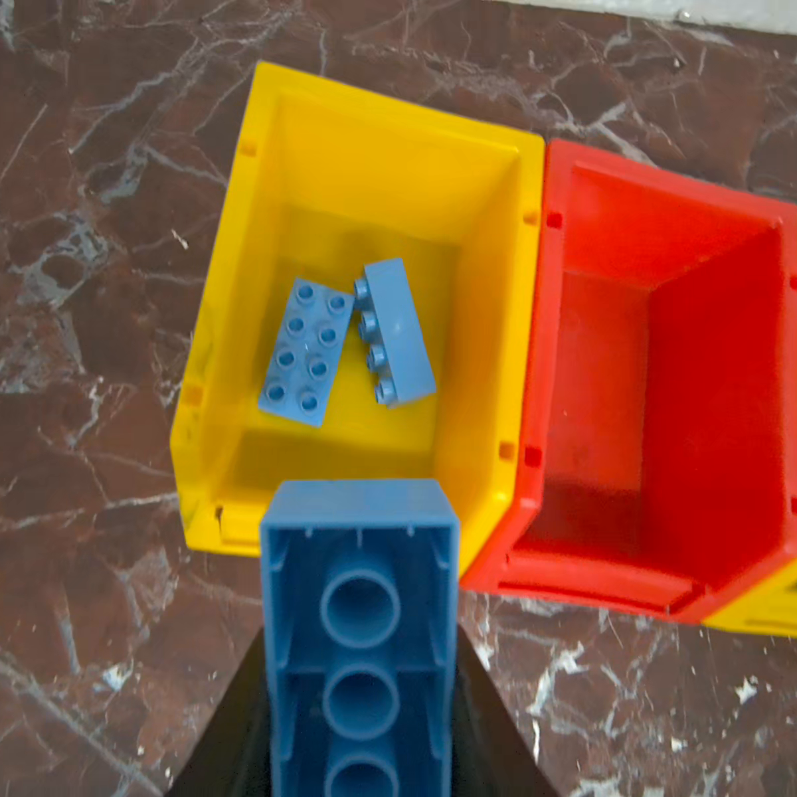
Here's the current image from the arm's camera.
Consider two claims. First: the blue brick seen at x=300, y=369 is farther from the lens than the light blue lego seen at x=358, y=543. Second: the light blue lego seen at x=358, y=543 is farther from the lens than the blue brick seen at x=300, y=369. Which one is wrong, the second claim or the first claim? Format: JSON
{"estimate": "the second claim"}
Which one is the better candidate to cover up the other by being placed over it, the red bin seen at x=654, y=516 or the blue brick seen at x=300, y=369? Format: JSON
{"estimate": "the red bin"}
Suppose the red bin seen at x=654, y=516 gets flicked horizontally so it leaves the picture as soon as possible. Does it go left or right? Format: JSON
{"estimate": "right"}
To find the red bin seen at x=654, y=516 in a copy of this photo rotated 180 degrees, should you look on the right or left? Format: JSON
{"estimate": "left"}
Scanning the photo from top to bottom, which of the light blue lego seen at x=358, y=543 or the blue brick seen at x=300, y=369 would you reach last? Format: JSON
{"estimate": "the light blue lego"}
